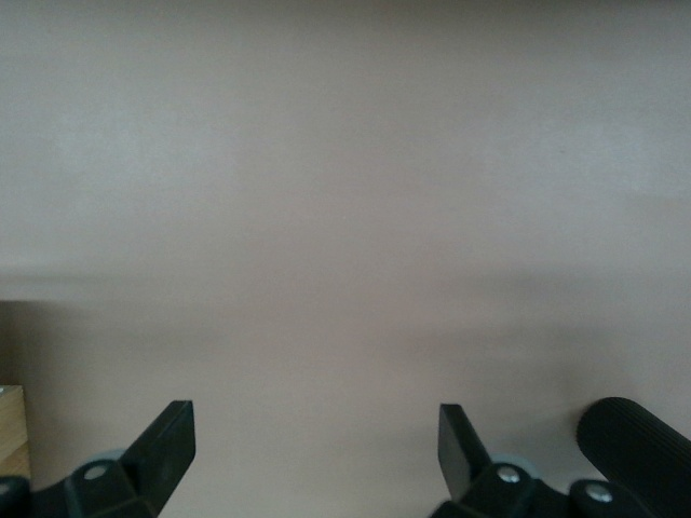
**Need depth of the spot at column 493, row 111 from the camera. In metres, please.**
The camera is 0.47m from the spot at column 493, row 111.

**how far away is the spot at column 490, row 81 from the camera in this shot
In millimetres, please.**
That's 469mm.

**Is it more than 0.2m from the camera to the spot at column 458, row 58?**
Yes.

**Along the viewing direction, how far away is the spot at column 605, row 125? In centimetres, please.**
48cm or so.

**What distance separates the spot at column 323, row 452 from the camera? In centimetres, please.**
The spot at column 323, row 452 sits about 54cm away.

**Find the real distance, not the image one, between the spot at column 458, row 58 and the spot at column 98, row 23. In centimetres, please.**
Roughly 40cm.

